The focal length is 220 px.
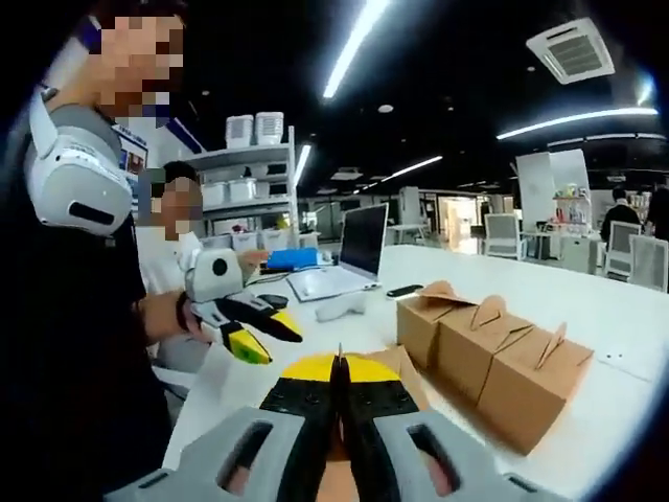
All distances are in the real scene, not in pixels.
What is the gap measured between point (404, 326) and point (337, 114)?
344.9 cm

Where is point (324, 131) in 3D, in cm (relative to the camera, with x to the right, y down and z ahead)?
(-25.9, -216.1, 351.0)

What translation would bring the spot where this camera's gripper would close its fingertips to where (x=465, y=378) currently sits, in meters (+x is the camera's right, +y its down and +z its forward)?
(0.136, 0.091, 0.068)

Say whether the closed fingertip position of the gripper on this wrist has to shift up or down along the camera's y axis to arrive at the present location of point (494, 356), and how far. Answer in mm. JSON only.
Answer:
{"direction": "down", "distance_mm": 45}

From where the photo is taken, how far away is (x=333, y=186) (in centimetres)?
572.4

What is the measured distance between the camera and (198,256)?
9.34 inches

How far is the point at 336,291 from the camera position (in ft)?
2.12

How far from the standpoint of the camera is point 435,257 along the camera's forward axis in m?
1.09

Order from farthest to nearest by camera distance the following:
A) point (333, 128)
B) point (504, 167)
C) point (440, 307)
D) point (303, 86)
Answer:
point (504, 167) > point (333, 128) > point (303, 86) > point (440, 307)

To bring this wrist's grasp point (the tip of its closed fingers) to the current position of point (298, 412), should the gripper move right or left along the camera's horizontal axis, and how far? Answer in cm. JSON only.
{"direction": "left", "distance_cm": 2.4}

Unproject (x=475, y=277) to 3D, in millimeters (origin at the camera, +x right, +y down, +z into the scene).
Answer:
(477, 89, 666)

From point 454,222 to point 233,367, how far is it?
5.70 m

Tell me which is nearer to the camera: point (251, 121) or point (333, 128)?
point (251, 121)

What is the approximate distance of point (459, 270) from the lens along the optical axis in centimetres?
79.0

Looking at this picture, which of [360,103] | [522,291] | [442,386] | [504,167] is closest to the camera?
[442,386]

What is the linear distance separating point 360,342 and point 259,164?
8.743ft

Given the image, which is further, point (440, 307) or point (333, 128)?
point (333, 128)

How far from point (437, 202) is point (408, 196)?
783mm

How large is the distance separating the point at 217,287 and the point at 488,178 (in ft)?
21.70

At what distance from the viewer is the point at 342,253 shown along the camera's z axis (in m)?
0.96

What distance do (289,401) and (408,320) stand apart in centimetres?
27.9

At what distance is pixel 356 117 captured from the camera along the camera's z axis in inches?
119.82

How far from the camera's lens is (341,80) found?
1.88 m

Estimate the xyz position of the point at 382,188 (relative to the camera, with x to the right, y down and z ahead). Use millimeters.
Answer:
(1136, -1683, 5595)

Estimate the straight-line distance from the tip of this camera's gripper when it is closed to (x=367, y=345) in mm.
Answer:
259

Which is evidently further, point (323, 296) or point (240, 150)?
point (240, 150)

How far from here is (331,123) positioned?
3.25 meters
